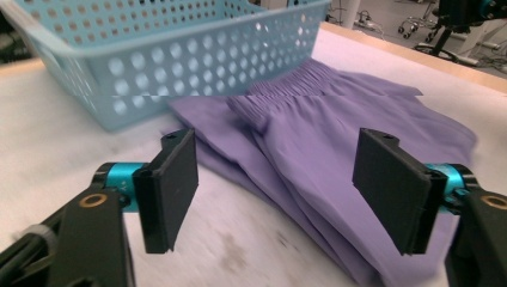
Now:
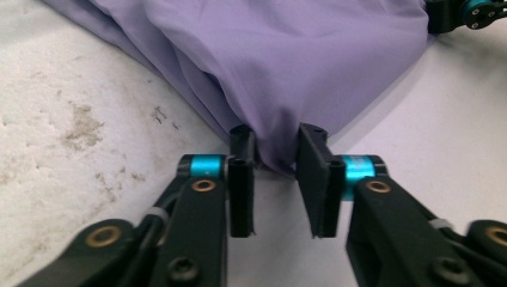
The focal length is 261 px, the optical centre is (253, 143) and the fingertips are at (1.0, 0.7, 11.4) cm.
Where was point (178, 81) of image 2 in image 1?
[290, 208]
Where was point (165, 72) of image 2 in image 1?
[279, 201]
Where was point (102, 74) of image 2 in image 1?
[233, 207]
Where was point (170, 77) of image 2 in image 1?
[283, 204]
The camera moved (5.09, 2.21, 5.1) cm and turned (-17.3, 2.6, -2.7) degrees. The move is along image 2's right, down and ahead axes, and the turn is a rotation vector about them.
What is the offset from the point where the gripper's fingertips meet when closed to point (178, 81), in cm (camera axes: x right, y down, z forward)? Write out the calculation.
Same point in image 1: (290, 208)
Lens distortion: small
With the camera's turn undone = (290, 208) rotated by (17.3, -2.6, 2.7) degrees = (276, 129)
Shift in x = 276 - 178 = 98 px
Pixels from centre = 276 - 253 = 23 px
Depth = (focal length * move right - pixels from centre * move ahead) / shift = (261 * 5.09 - 23 * 5.1) / 98 = (1328.49 - 117.3) / 98 = 1211.19 / 98 = 12.4 cm
Right of the camera = (x - centre x) * depth / focal length = (178 - 253) * 12.4 / 261 = -3.6 cm
Down from the camera = (y - centre y) * depth / focal length = (81 - 143) * 12.4 / 261 = -2.9 cm
Offset = (right, down, depth) - fingertips = (-3.6, -2.9, 12.4) - (1.0, 0.7, 11.4) = (-4.6, -3.6, 1.0) cm
If I closed now, would that point be between the fingertips? no
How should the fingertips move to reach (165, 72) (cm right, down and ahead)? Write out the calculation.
Same point in image 1: (279, 201)
Lens distortion: small
With the camera's turn undone = (279, 201) rotated by (17.3, -2.6, 2.7) degrees = (266, 122)
Shift in x = 266 - 165 = 101 px
Pixels from centre = 266 - 253 = 13 px
Depth = (focal length * move right - pixels from centre * move ahead) / shift = (261 * 5.09 - 13 * 5.1) / 101 = (1328.49 - 66.3) / 101 = 1262.19 / 101 = 12.5 cm
Right of the camera = (x - centre x) * depth / focal length = (165 - 253) * 12.5 / 261 = -4.2 cm
Down from the camera = (y - centre y) * depth / focal length = (72 - 143) * 12.5 / 261 = -3.4 cm
Offset = (right, down, depth) - fingertips = (-4.2, -3.4, 12.5) - (1.0, 0.7, 11.4) = (-5.2, -4.1, 1.1) cm
If I closed now, would that point be between the fingertips? no
